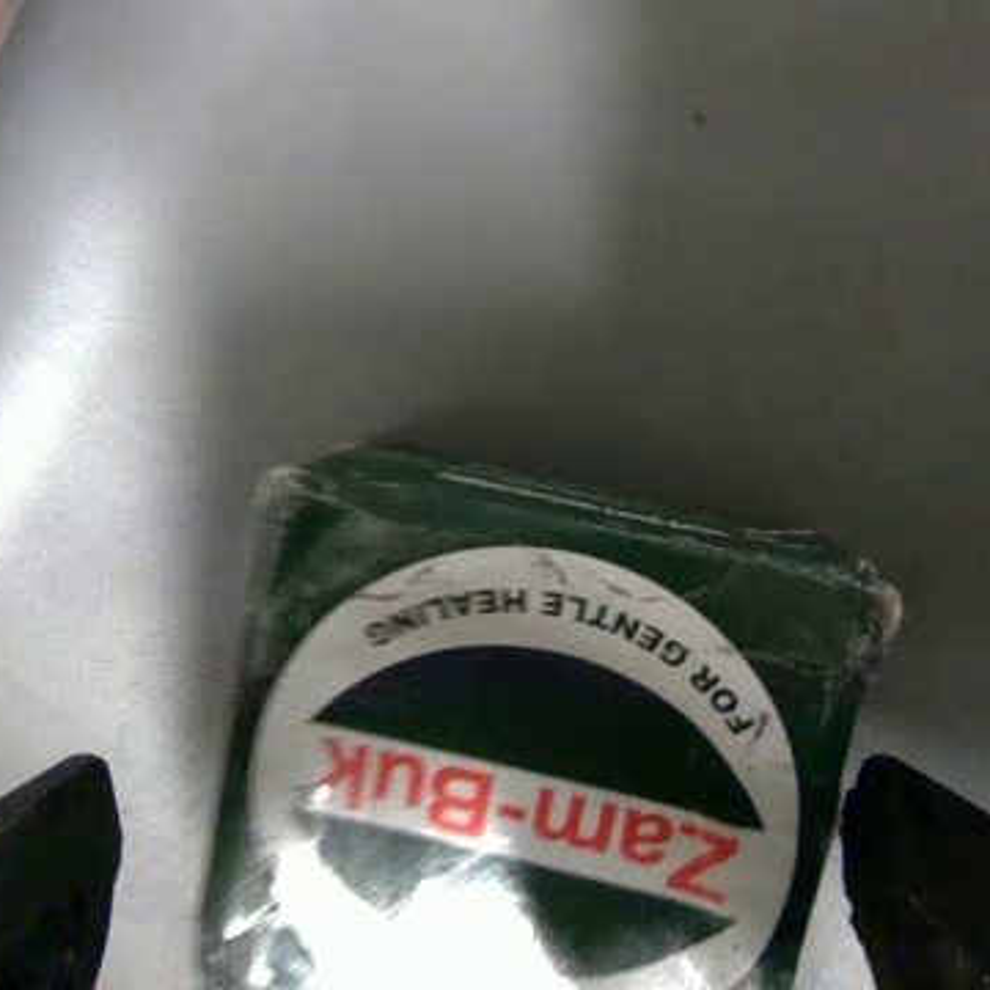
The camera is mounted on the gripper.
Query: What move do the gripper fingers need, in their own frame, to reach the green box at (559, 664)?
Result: right: 1.0 centimetres, up: 1.8 centimetres, forward: 0.2 centimetres
